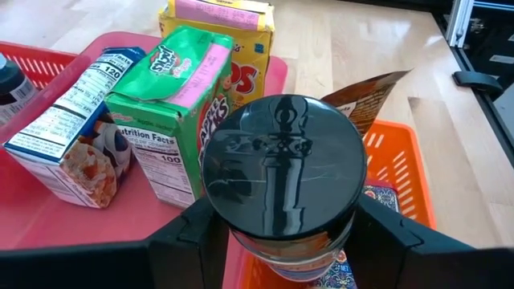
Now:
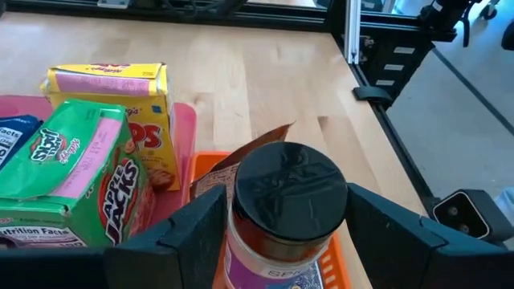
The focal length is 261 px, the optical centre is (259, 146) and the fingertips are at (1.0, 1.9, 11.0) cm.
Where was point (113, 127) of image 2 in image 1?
[222, 53]
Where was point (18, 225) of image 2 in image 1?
[134, 127]
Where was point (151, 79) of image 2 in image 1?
[260, 14]
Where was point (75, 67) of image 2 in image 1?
out of view
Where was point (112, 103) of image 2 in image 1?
[221, 33]
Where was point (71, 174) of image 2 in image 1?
[183, 88]
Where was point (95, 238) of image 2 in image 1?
[191, 159]
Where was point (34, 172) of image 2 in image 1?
[153, 80]
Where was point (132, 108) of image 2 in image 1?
[235, 45]
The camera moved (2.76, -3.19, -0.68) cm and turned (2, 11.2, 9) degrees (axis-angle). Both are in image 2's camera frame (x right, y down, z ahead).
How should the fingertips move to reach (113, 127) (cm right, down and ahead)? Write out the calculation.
Match in image 1: (222, 53)
Lens distortion: small
With the camera's turn undone = (222, 53) rotated by (-2, -11.2, -9) degrees = (154, 70)
Disparity in y = 70 - 127 = -57 px
Pixels from centre = 70 - 146 = -76 px
Depth = (focal length * move down - pixels from centre * move ahead) / disparity = (261 * (-3.19) - (-76) * (-0.68)) / (-57) = (-832.59 - 51.68) / (-57) = -884.27 / (-57) = 15.5 cm
Right of the camera = (x - centre x) * depth / focal length = (113 - 259) * 15.5 / 261 = -8.7 cm
Down from the camera = (y - centre y) * depth / focal length = (127 - 146) * 15.5 / 261 = -1.1 cm
From the fingertips = (right, down, depth) - fingertips = (-8.7, -1.1, 15.5) - (1.0, 1.9, 11.0) = (-9.7, -3.0, 4.5) cm
Is that point where the fingertips would close? no
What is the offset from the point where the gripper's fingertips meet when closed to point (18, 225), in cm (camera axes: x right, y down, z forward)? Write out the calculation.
Match in image 1: (134, 127)
Lens distortion: small
With the camera's turn undone = (134, 127) rotated by (-2, -11.2, -9) degrees = (63, 161)
Disparity in y = 161 - 225 = -64 px
Pixels from centre = 161 - 146 = 15 px
Depth = (focal length * move down - pixels from centre * move ahead) / disparity = (261 * (-3.19) - 15 * (-0.68)) / (-64) = (-832.59 - (-10.2)) / (-64) = -822.39 / (-64) = 12.8 cm
Right of the camera ≈ -12.0 cm
Down from the camera ≈ 4.0 cm
From the fingertips = (right, down, depth) - fingertips = (-12.0, 4.0, 12.8) - (1.0, 1.9, 11.0) = (-13.0, 2.1, 1.8) cm
Is that point where the fingertips would close? no
